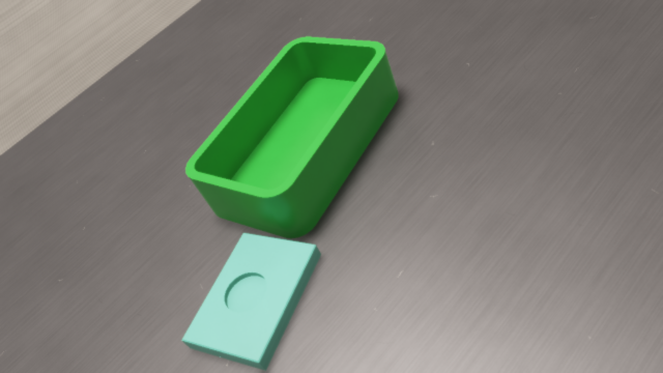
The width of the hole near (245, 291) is 2 centimeters.
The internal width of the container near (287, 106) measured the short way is 6 centimeters.
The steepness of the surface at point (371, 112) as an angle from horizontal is 90°.
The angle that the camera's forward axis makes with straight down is 46°.
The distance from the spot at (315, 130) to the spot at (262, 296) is 11 centimeters.
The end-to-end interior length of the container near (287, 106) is 11 centimeters.
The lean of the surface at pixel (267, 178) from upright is 90°.
